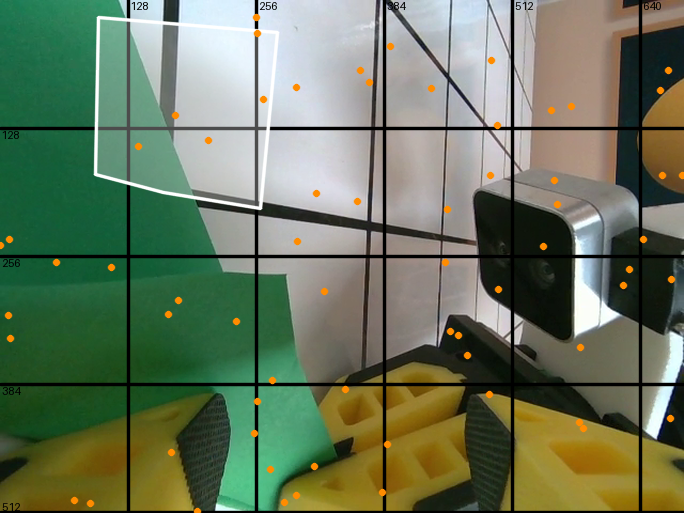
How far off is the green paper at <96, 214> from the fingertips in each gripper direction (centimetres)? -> left by 4.8 cm; up by 4.5 cm; forward by 0.6 cm
